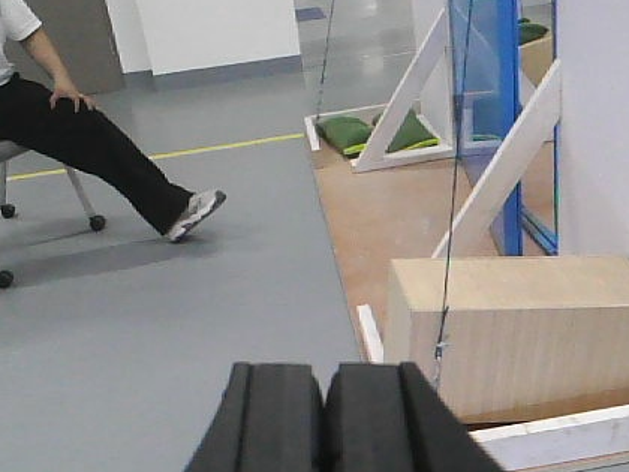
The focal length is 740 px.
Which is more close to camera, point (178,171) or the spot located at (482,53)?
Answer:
I'd say the spot located at (482,53).
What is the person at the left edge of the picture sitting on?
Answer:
A chair with wheels
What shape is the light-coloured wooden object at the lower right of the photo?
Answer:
It is a rectangular block shape, like a long box.
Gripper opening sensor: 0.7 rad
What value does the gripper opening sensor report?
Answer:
0.7 rad
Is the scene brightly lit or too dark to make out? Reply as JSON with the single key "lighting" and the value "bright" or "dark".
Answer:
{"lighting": "bright"}
